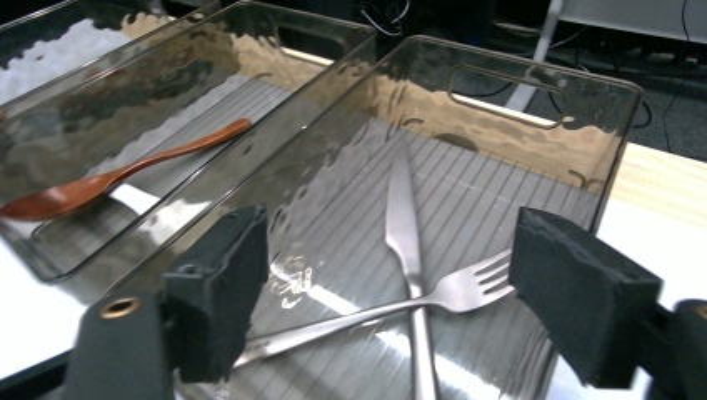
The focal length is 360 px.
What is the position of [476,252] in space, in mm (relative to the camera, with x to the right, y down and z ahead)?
(79, 33, 232)

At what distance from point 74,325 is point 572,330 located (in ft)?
0.87

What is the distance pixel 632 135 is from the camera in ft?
3.99

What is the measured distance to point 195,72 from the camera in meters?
0.34

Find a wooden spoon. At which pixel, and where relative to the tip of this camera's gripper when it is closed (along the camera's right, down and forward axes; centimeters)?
(107,177), offset (-19.2, -2.4, 15.7)

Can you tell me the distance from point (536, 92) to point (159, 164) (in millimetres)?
1459

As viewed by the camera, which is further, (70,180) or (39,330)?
(70,180)

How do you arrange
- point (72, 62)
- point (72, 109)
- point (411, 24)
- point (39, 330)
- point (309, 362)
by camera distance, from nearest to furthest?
point (309, 362)
point (39, 330)
point (72, 109)
point (72, 62)
point (411, 24)

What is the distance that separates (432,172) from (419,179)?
1.3 cm

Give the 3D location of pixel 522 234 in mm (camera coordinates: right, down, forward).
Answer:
(43, 9, 92)

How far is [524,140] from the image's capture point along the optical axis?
27.0 cm

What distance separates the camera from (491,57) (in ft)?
0.80

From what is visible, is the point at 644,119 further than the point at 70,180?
Yes

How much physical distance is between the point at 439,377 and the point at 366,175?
0.15 metres

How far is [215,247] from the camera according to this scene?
0.07 m

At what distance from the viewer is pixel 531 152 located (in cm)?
27.1

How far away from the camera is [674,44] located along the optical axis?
1417mm

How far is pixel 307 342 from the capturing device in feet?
0.66
